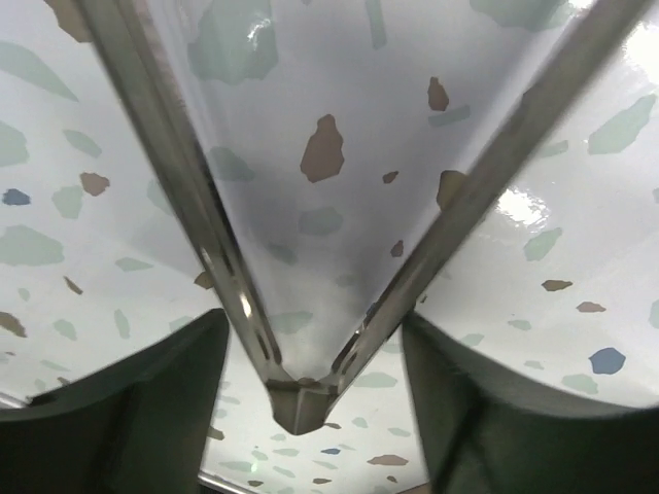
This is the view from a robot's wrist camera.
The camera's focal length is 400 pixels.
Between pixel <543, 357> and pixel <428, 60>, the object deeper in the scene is pixel <543, 357>.
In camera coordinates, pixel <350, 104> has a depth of 10.5 centimetres.
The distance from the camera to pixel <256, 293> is 15.3 centimetres.
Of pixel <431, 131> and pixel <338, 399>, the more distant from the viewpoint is pixel <338, 399>.
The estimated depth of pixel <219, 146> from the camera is 11.8 centimetres.
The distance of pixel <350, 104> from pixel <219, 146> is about 4.1 centimetres.
